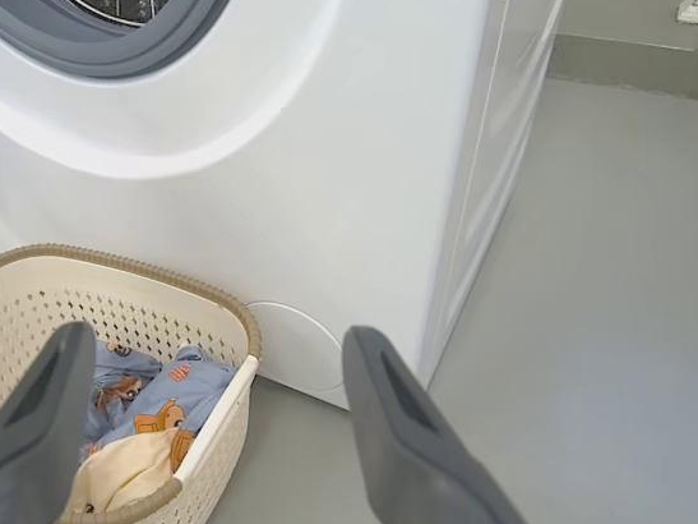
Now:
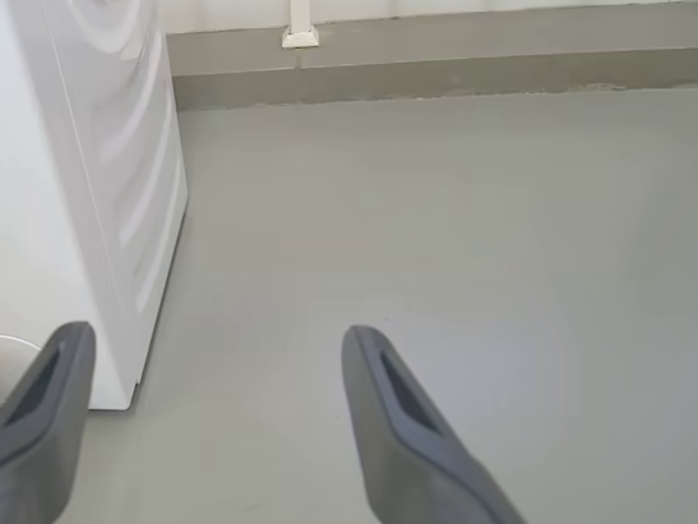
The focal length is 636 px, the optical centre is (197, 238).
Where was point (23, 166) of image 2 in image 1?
[422, 131]
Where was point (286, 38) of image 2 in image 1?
[686, 10]
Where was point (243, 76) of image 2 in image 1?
[609, 47]
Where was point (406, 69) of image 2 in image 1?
out of view
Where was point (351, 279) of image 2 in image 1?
out of view
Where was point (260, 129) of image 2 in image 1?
[614, 119]
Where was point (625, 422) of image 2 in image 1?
out of view
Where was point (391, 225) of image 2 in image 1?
out of view
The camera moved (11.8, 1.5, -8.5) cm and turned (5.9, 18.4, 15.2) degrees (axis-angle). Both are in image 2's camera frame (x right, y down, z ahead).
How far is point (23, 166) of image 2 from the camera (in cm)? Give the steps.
In image 1: (422, 131)
Lens distortion: small
Corrected for the turn = (422, 131) rotated by (-5.9, -18.4, -15.2) degrees = (185, 176)
Shift in x = 185 − 23 = 162 px
Pixels from centre = 185 − 197 = -12 px
Depth = (focal length × move right − pixels from centre × move ahead) / shift = (636 × 11.8 − (-12) × (-8.5)) / 162 = (7504.8 − 102) / 162 = 7402.8 / 162 = 45.7 cm
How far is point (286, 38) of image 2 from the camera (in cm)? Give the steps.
In image 1: (686, 10)
Lens distortion: too large to triangulate
Depth by eye ≈ 120.8 cm
